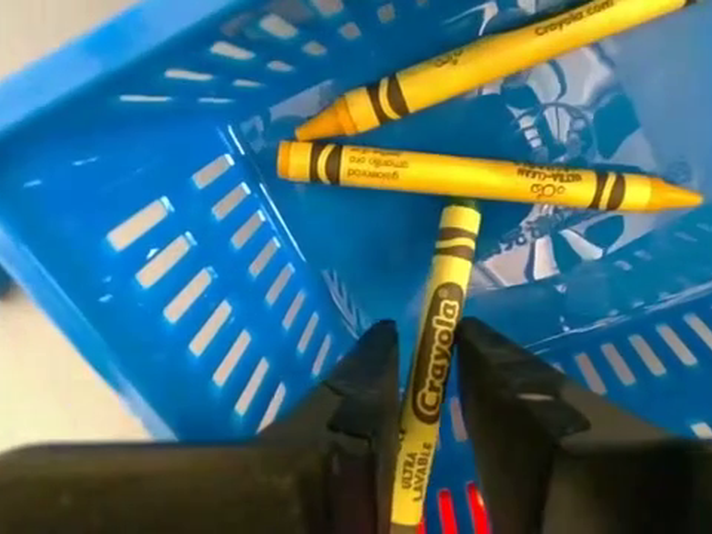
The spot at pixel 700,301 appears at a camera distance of 12 centimeters.
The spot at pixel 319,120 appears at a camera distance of 10 centimeters.
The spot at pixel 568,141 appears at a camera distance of 10 centimeters.
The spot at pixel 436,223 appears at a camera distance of 11 centimeters.
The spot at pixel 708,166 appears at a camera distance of 10 centimeters.
